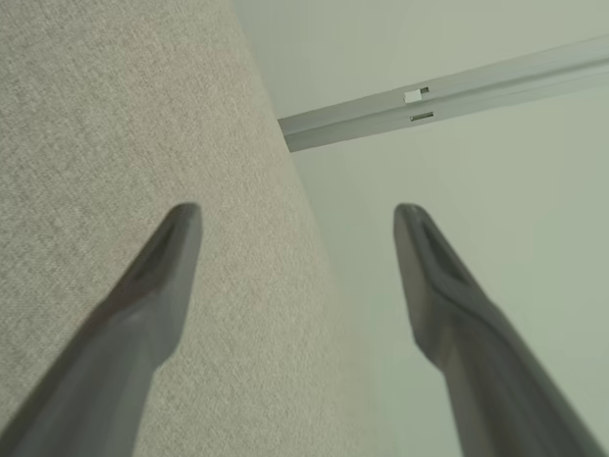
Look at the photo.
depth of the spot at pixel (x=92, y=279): 18 cm
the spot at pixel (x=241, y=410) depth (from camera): 27 cm
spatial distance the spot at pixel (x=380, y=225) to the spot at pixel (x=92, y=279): 71 cm
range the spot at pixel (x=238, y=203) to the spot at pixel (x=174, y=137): 7 cm
